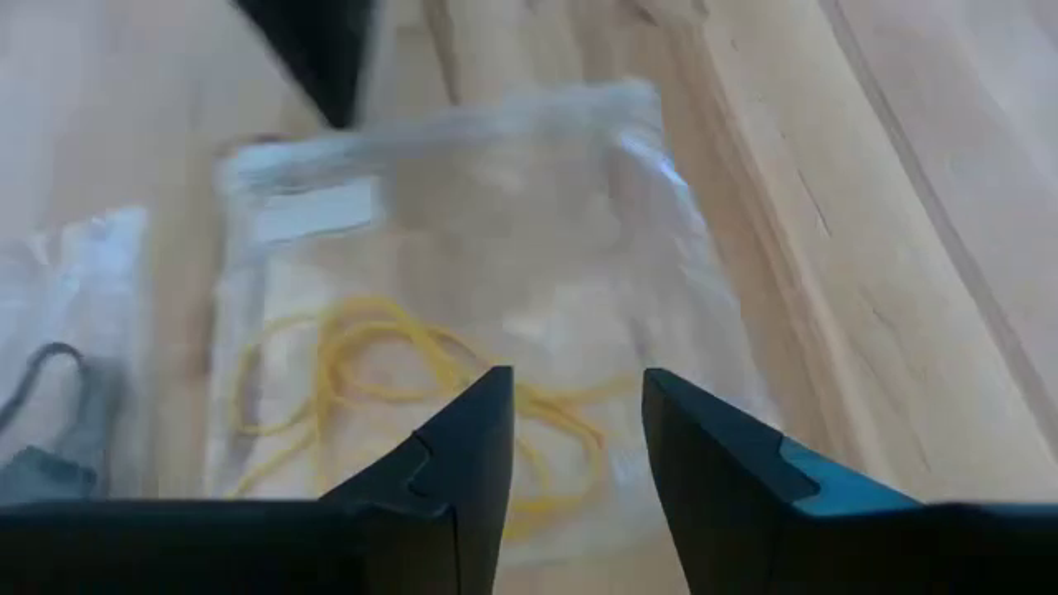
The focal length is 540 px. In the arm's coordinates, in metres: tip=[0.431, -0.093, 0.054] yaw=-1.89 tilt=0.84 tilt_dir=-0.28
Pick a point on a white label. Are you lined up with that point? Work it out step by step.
White label: pixel (333, 209)
Where the gripper would land if lowered straight down: (577, 448)
Offset right in the image ≈ -0.082 m
Offset up in the image ≈ 0.083 m
Image right, in the arm's axes = (cos(yaw), sin(yaw)) = (cos(-1.89), sin(-1.89)) = (-0.314, -0.949)
Image up, in the arm's axes = (-sin(yaw), cos(yaw)) = (0.949, -0.314)
Move = offset right × image right + offset up × image up = -0.082 × (-0.314, -0.949) + 0.083 × (0.949, -0.314) = (0.105, 0.052) m
New position = tip + move = (0.431, -0.093) + (0.105, 0.052) = (0.536, -0.041) m
Length of the move = √(0.105² + 0.052²) = 0.117 m
Lined up (within 0.02 m)? 0.117 ≥ 0.02, so no
